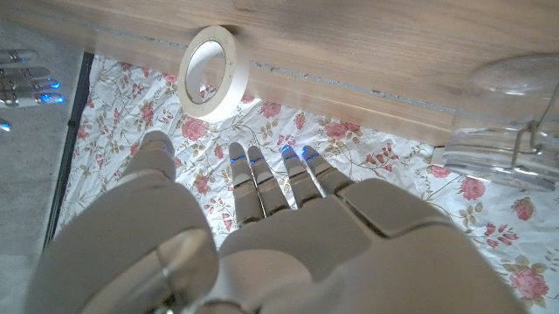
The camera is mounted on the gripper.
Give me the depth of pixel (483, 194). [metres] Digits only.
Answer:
0.495
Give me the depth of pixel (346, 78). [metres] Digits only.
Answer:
0.286
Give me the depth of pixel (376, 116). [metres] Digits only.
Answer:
0.419
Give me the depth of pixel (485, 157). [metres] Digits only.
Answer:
0.157
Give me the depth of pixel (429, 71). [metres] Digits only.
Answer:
0.209
